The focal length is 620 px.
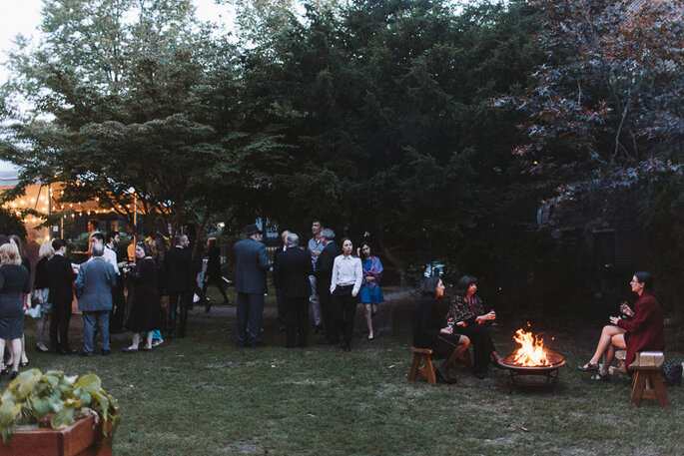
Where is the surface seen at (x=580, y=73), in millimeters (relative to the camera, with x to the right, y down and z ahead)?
(4093, -2655, 10602)

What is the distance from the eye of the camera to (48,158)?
13000 millimetres

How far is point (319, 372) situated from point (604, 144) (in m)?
6.88

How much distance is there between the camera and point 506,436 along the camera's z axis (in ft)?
19.4

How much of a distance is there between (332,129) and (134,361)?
5.94 metres

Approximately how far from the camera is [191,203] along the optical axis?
53.2 ft

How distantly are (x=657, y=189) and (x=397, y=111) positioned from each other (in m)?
5.27

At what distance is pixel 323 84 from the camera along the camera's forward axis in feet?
39.2

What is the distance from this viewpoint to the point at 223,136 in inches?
551

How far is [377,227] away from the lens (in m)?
13.6

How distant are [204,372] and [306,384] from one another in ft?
5.53

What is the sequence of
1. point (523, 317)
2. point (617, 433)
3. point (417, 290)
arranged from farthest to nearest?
point (417, 290) > point (523, 317) > point (617, 433)

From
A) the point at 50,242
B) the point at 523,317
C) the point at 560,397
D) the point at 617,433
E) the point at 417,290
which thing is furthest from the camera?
the point at 417,290

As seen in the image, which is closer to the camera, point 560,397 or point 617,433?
point 617,433

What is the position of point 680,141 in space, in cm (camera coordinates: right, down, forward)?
(554, -142, 1012)

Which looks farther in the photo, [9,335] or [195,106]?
[195,106]

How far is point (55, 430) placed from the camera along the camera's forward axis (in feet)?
9.11

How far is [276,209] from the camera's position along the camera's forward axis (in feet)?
47.5

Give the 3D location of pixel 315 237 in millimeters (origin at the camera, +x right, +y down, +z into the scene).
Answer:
(-537, 199, 12305)

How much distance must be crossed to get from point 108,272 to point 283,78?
18.3 ft

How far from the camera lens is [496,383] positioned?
322 inches

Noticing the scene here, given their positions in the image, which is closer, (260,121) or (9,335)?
(9,335)

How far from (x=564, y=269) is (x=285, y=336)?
5.80m
